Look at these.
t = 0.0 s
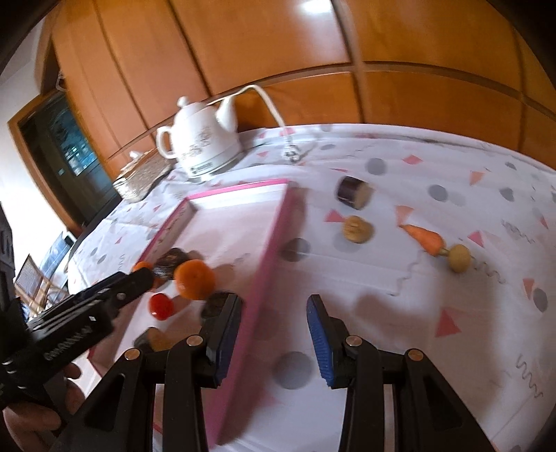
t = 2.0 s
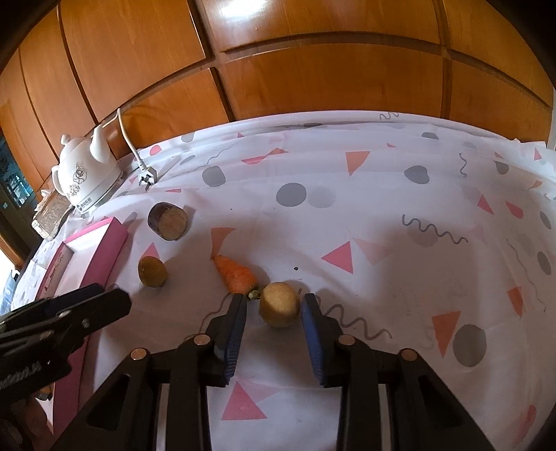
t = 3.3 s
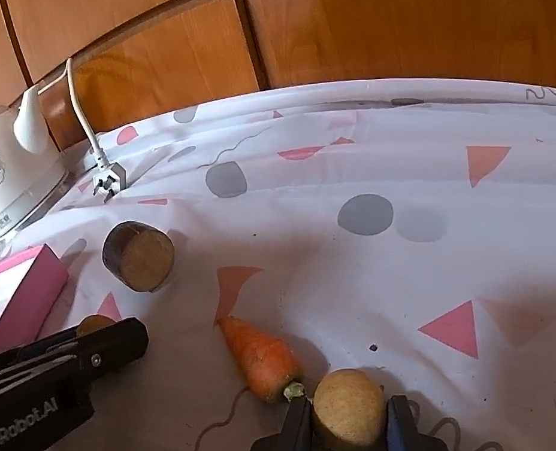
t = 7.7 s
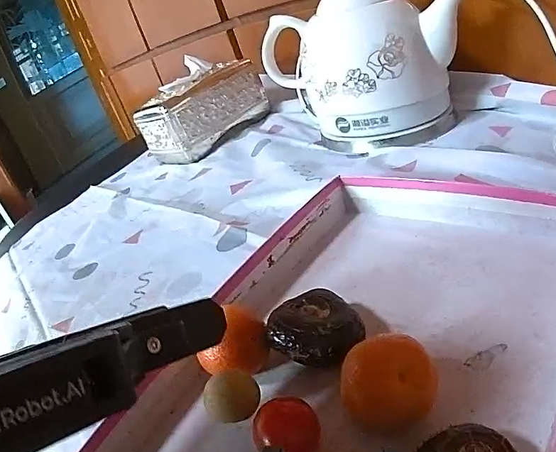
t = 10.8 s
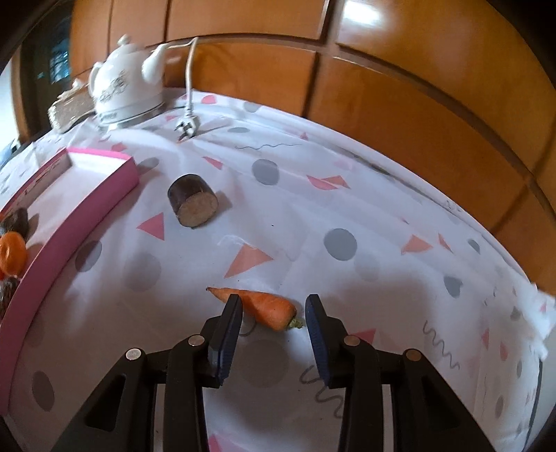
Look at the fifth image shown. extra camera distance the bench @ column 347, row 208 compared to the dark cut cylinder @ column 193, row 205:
4cm
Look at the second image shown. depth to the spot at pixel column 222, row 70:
27cm
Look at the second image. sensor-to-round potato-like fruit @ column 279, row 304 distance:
12cm
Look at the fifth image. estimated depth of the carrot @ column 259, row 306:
12cm
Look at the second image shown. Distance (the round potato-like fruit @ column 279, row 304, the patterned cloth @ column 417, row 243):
12cm
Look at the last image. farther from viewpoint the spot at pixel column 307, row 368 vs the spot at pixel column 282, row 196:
the spot at pixel column 282, row 196
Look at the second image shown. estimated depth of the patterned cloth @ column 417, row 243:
14cm
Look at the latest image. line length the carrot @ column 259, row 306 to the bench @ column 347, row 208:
12cm
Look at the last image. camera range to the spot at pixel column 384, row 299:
15cm
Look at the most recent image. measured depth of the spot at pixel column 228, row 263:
15cm
